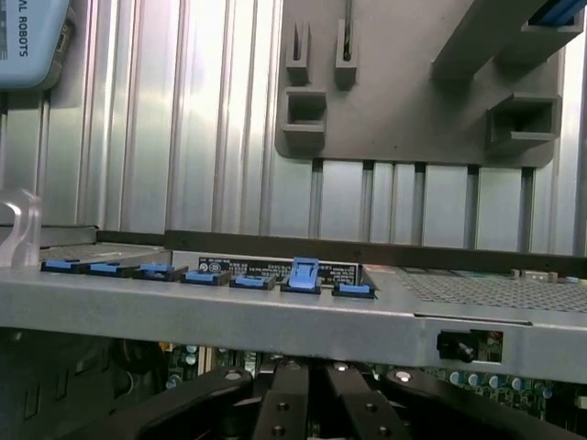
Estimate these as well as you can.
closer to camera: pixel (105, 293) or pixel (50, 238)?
pixel (105, 293)

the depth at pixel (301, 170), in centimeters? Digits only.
29.0

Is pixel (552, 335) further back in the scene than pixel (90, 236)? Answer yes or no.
no

